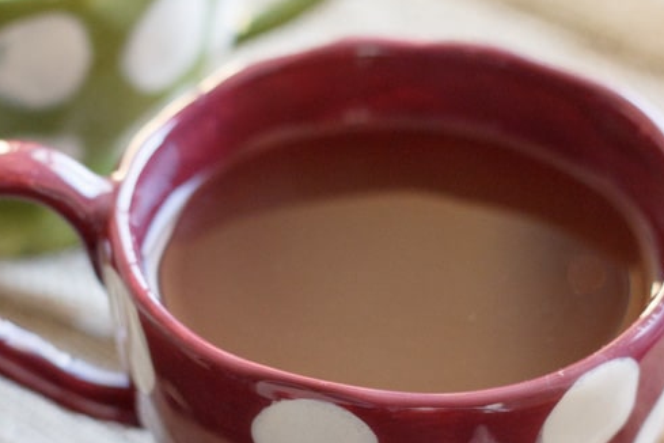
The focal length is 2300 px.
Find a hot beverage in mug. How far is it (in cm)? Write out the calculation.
Location: (402, 260)
Edge pixels: (145, 247), (655, 272)
Size in the image = √((655 − 145)² + (272 − 247)²) = 511 px
Actual size ≈ 9.3 cm
Depth = focal length × actual size ÷ size in the image = 2300 × 9.3 ÷ 511 = 41.9 cm
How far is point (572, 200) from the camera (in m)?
0.430
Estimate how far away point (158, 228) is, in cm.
42.7
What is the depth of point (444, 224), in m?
0.428
